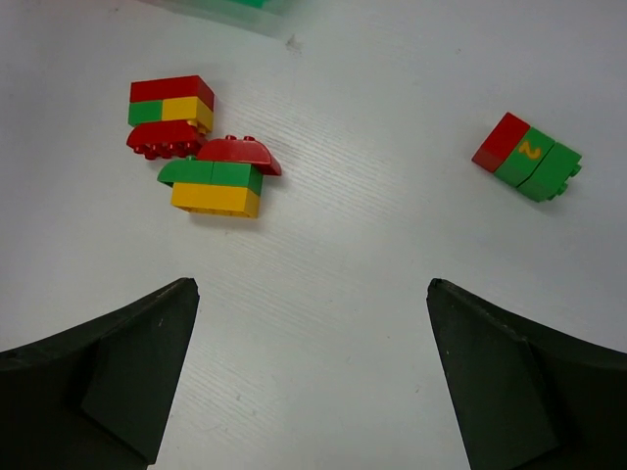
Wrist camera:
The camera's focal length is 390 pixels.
To center the gripper on the yellow brick seen at (x=231, y=201), go left or right?
=> left
To center the gripper on the green brick seen at (x=534, y=146), go left or right?
=> right
How far forward until the jaws are level with the green brick seen at (x=534, y=146)?
=> approximately 5.3 inches
